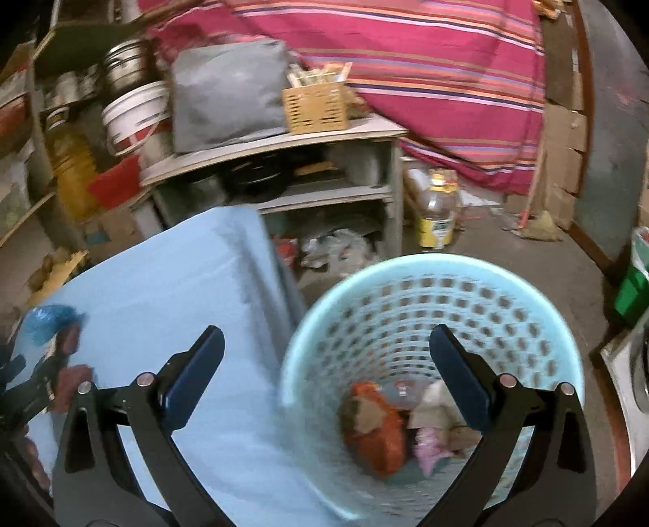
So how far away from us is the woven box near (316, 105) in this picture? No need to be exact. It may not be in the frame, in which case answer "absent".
about 546 millimetres
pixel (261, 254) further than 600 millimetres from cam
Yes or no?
no
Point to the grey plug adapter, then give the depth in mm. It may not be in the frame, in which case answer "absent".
absent
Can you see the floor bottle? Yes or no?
yes
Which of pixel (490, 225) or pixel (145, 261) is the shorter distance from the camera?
pixel (145, 261)
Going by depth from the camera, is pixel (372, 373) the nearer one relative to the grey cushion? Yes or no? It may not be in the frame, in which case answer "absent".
yes
